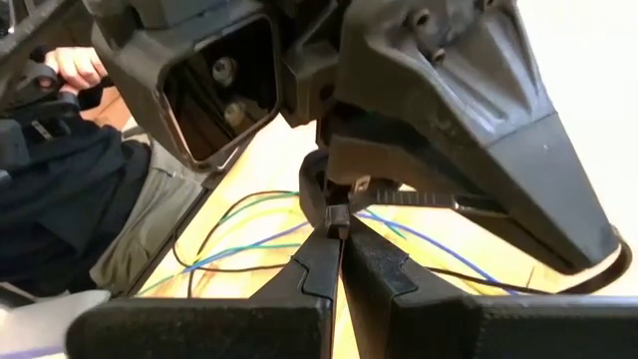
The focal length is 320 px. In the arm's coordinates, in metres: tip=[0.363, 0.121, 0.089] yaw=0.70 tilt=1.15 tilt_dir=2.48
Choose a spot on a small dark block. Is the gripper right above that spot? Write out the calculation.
Small dark block: pixel (336, 213)
Where the gripper would land: (425, 329)
Gap right in the picture ≈ -0.001 m
Gap up in the picture ≈ -0.001 m
Picture right, in the arm's axes = (cos(yaw), sin(yaw)) = (cos(0.70), sin(0.70)) = (0.765, 0.644)
Picture up, in the arm's axes = (-sin(yaw), cos(yaw)) = (-0.644, 0.765)
Move = gap right × picture right + gap up × picture up = -0.001 × (0.765, 0.644) + (-0.001) × (-0.644, 0.765) = (0.000, -0.001) m
Goal = tip + move = (0.363, 0.121) + (0.000, -0.001) = (0.363, 0.120) m
Length of the move = √(0.000² + (-0.001)²) = 0.001 m
Lined up (within 0.02 m)? 0.001 < 0.02, so yes
